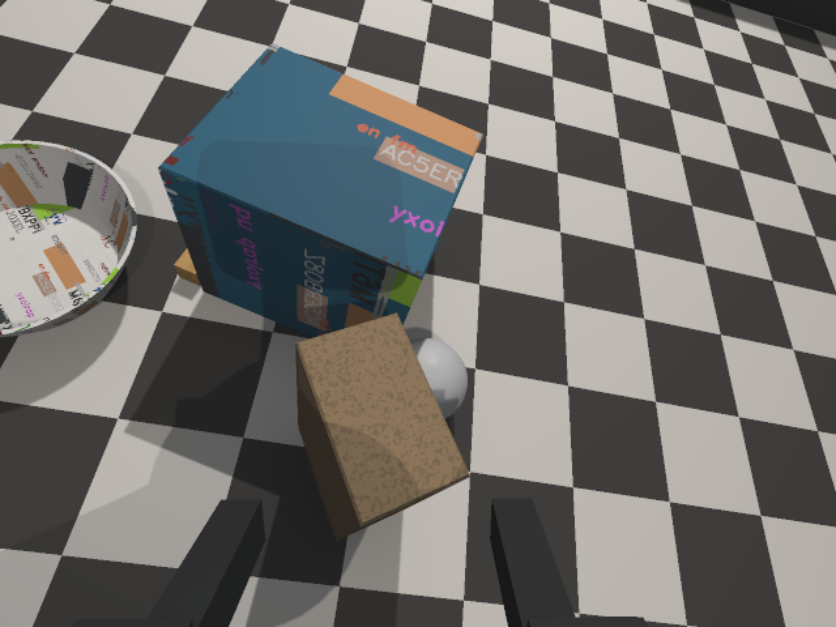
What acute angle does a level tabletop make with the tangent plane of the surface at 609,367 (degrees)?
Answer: 0°
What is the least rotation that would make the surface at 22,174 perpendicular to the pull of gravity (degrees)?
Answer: 62°
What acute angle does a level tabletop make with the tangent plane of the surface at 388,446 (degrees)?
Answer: 0°
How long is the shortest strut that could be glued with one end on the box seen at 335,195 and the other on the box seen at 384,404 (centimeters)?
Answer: 2.4 cm
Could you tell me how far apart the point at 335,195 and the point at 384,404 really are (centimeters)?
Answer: 9.0 cm
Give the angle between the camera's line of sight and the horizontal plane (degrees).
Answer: 60°
